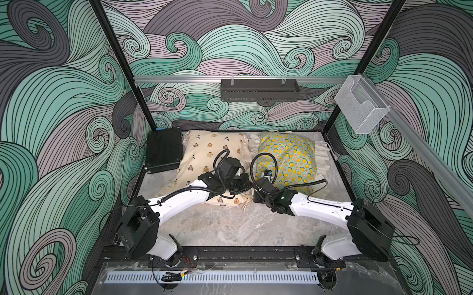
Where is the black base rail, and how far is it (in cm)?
(190, 258), 73.9 cm
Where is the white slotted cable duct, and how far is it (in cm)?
(307, 276), 70.9 cm
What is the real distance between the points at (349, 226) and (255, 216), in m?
0.493
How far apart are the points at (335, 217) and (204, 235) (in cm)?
56.5
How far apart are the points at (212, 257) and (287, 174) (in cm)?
53.6
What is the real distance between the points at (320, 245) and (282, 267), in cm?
19.0
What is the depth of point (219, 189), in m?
0.599
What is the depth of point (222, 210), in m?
0.886
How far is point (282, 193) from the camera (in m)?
0.653
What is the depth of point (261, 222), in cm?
85.0
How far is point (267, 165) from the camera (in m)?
0.948
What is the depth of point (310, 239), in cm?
79.9
